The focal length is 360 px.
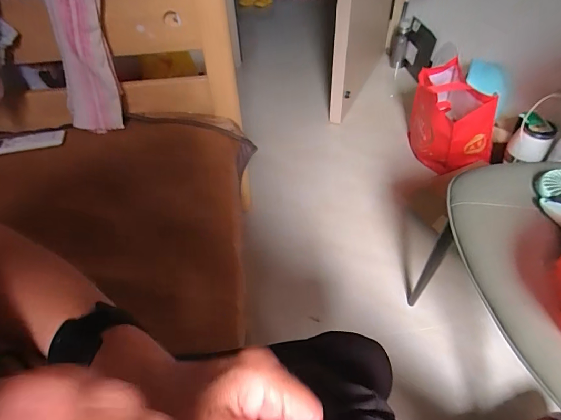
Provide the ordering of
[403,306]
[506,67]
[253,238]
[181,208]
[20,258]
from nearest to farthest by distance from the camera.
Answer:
[20,258]
[181,208]
[403,306]
[253,238]
[506,67]

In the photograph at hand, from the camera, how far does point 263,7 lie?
2571 mm

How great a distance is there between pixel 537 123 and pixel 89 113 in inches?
45.80

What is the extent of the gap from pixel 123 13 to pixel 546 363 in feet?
3.008

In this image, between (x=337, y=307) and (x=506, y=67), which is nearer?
(x=337, y=307)

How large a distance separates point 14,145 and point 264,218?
0.635 metres

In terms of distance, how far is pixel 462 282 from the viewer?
84.3 centimetres

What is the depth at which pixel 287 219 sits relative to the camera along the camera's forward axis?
1.084 metres

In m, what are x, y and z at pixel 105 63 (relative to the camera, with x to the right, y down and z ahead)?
(-0.359, -0.302, 0.740)

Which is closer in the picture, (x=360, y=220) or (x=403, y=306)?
(x=403, y=306)

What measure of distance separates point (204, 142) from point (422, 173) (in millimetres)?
787

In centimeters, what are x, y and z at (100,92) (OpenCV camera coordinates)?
(-39.0, -25.5, 78.1)

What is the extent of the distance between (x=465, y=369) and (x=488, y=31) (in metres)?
1.082

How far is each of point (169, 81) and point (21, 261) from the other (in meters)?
0.700

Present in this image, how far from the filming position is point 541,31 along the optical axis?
1.090 meters

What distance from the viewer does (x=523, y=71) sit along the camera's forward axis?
3.777 ft

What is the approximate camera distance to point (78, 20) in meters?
0.683

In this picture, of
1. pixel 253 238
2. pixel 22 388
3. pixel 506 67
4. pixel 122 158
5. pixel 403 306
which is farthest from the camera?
pixel 506 67

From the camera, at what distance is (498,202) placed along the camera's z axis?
1.824ft

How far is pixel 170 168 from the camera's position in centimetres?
74.7

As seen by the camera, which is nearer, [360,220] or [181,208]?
[181,208]

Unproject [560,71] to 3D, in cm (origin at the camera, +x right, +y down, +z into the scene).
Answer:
(84.4, -41.8, 108.5)

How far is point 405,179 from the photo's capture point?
1.235 metres
